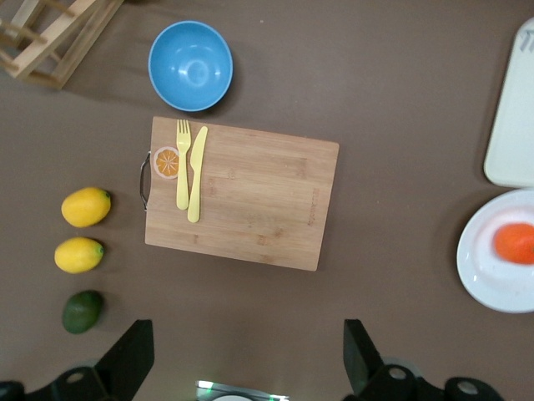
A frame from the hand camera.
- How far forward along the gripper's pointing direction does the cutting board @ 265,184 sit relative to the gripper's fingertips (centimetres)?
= 41.8
